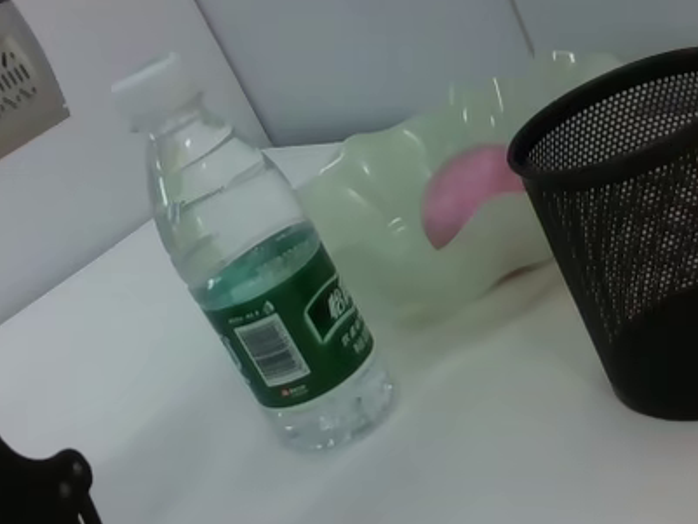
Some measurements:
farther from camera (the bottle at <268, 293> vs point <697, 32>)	point <697, 32>
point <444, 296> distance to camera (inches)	20
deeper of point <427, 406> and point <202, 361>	point <202, 361>
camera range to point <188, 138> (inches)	16
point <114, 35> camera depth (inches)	37
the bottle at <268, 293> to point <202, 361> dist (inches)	8
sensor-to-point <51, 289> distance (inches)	37
